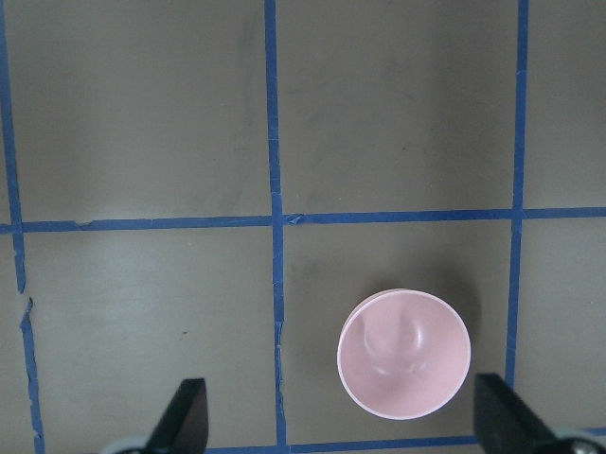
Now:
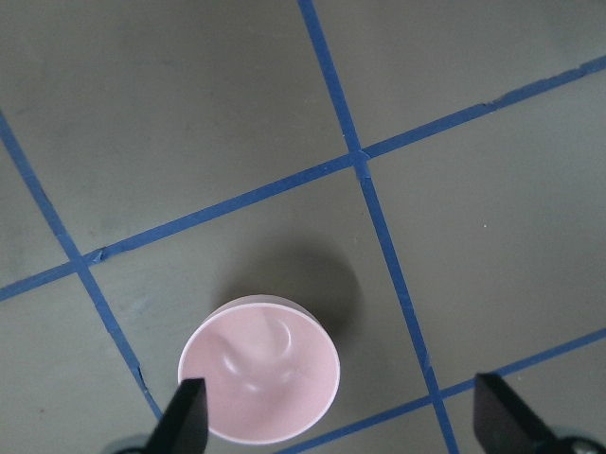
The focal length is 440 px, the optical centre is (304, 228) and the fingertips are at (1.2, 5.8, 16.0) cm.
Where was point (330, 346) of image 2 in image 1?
[464, 354]
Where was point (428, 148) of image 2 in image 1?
[572, 226]
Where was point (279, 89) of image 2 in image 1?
[480, 144]
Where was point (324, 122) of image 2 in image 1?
[502, 179]
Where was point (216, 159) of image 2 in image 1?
[414, 178]
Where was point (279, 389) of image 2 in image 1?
[394, 380]
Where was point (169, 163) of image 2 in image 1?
[380, 168]
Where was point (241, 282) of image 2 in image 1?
[392, 281]
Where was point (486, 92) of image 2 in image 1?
out of view
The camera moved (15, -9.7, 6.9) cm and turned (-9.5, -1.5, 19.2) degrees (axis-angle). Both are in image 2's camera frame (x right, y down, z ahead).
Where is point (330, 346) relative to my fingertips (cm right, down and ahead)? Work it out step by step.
In image 1: (464, 354)
Lens distortion: small
Without the rotation = (464, 354) rotated by (9.5, 1.5, -19.2) degrees = (493, 220)
Shift in x = 493 − 330 = 163 px
Pixels from centre = 493 − 304 = 189 px
Depth = (focal length × move right − pixels from centre × move ahead) ÷ shift = (440 × 15 − 189 × 6.9) ÷ 163 = (6600 − 1304.1) ÷ 163 = 5295.9 ÷ 163 = 32.5 cm
Right of the camera = (x − centre x) × depth ÷ focal length = (330 − 304) × 32.5 ÷ 440 = 1.9 cm
Down from the camera = (y − centre y) × depth ÷ focal length = (346 − 228) × 32.5 ÷ 440 = 8.7 cm
From the fingertips = (right, down, depth) − fingertips = (1.9, 8.7, 32.5) − (1.2, 5.8, 16.0) = (0.7, 2.9, 16.5) cm
Between the fingers? no
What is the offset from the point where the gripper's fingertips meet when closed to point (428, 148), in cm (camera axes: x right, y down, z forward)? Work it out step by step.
In image 1: (572, 226)
Lens distortion: small
Without the rotation = (572, 226) rotated by (9.5, 1.5, -19.2) degrees = (568, 58)
Shift in x = 568 − 428 = 140 px
Pixels from centre = 568 − 304 = 264 px
Depth = (focal length × move right − pixels from centre × move ahead) ÷ shift = (440 × 15 − 264 × 6.9) ÷ 140 = (6600 − 1821.6) ÷ 140 = 4778.4 ÷ 140 = 34.1 cm
Right of the camera = (x − centre x) × depth ÷ focal length = (428 − 304) × 34.1 ÷ 440 = 9.6 cm
Down from the camera = (y − centre y) × depth ÷ focal length = (148 − 228) × 34.1 ÷ 440 = -6.2 cm
From the fingertips = (right, down, depth) − fingertips = (9.6, -6.2, 34.1) − (1.2, 5.8, 16.0) = (8.4, -12.0, 18.1) cm
Between the fingers? no
